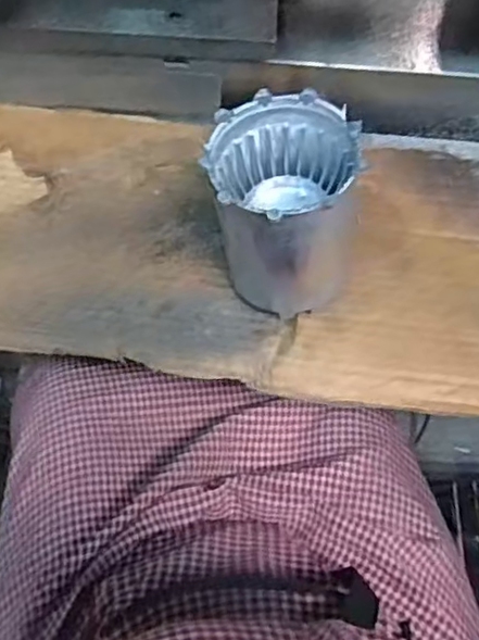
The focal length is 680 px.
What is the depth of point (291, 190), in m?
0.414
